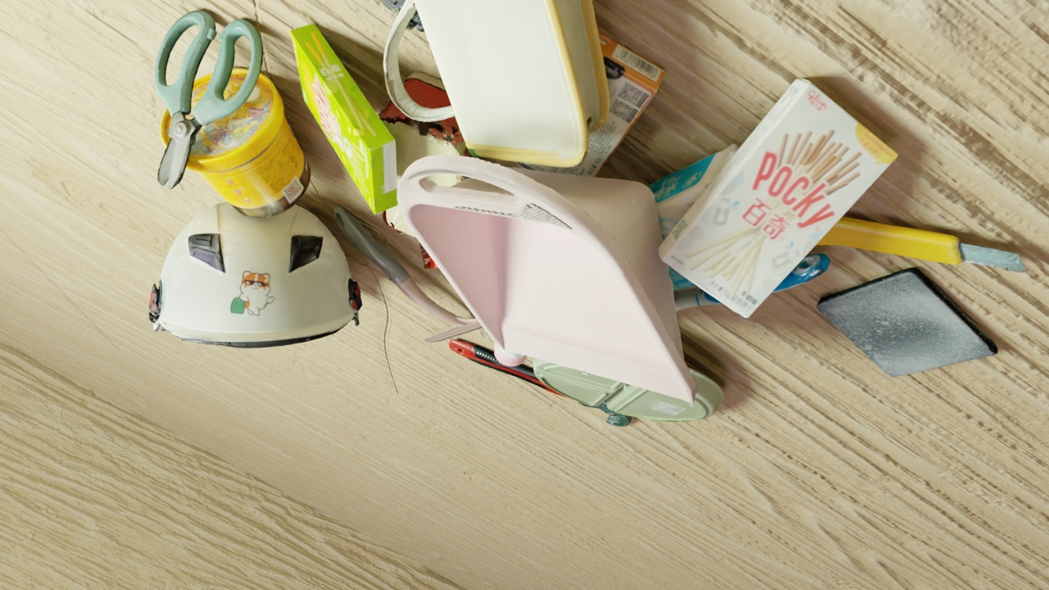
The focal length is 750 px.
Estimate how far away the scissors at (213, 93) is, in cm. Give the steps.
Edge pixels: (243, 20), (160, 185)
True span parallel to the image plane ≈ 16.9 cm
Span in pixels = sqrt((243 - 160)^2 + (185 - 20)^2) = 185 px
Depth = focal length * true span / span in pixels = 750 * 16.9 / 185 = 68.5 cm
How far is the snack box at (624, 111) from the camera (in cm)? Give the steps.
Edge pixels: (631, 49), (556, 173)
True span parallel to the image plane ≈ 11.7 cm
Span in pixels = sqrt((631 - 556)^2 + (173 - 49)^2) = 145 px
Depth = focal length * true span / span in pixels = 750 * 11.7 / 145 = 60.5 cm
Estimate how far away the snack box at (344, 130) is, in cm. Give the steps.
Edge pixels: (291, 29), (396, 199)
True span parallel to the image plane ≈ 17.5 cm
Span in pixels = sqrt((396 - 291)^2 + (199 - 29)^2) = 200 px
Depth = focal length * true span / span in pixels = 750 * 17.5 / 200 = 65.6 cm
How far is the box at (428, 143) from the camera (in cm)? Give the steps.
Edge pixels: (407, 77), (412, 237)
True span parallel to the image plane ≈ 15.0 cm
Span in pixels = sqrt((412 - 407)^2 + (237 - 77)^2) = 160 px
Depth = focal length * true span / span in pixels = 750 * 15.0 / 160 = 70.3 cm
